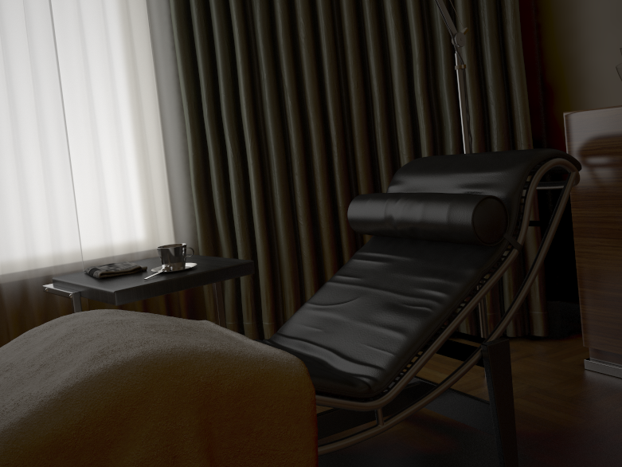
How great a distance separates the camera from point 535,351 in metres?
2.77

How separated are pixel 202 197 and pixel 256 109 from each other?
1.56ft

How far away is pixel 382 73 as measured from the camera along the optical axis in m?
2.99

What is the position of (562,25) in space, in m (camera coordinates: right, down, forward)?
(1.03, -0.85, 2.87)

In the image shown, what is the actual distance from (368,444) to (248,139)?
4.89ft

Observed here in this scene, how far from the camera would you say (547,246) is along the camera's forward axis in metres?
1.90

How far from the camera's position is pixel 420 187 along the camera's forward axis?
2.17m

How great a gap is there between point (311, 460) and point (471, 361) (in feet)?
1.69

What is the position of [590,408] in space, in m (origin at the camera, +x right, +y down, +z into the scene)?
(0.84, 0.52, 2.19)

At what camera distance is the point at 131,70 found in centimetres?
312

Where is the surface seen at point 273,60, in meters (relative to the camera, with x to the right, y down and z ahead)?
(-0.16, -0.76, 3.05)

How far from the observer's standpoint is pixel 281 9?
2983 millimetres

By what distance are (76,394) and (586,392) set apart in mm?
1681

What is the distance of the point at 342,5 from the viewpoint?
2976mm

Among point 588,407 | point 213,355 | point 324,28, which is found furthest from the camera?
point 324,28

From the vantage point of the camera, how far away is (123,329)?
1564 mm

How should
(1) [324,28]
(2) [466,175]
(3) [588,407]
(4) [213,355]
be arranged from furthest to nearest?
(1) [324,28] > (3) [588,407] > (2) [466,175] > (4) [213,355]

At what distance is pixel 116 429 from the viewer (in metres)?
1.29

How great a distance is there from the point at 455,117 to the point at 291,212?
0.81 m

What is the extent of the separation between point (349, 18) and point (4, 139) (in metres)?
1.54

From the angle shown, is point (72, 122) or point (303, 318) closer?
point (303, 318)

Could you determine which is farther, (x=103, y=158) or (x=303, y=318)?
(x=103, y=158)

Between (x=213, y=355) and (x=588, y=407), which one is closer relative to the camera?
(x=213, y=355)
